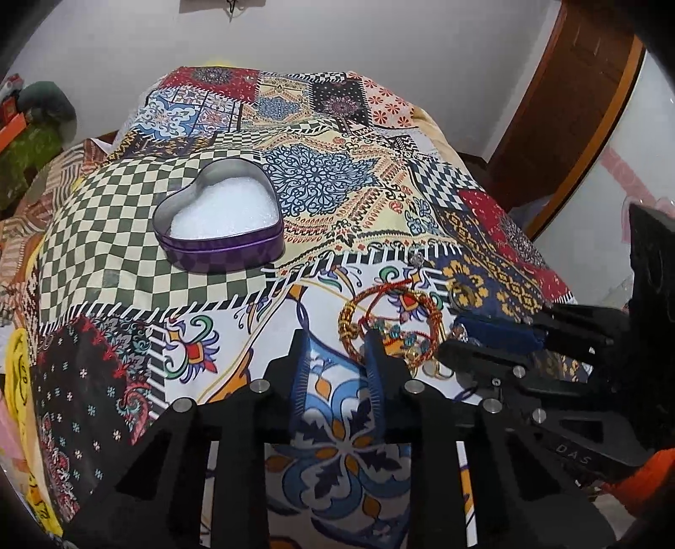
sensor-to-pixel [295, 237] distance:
20 cm
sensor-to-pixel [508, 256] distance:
27 cm
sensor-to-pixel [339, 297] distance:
15 cm
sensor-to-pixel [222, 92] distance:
43 cm
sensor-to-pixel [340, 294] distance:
15 cm
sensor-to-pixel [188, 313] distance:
15 cm
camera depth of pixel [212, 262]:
17 cm
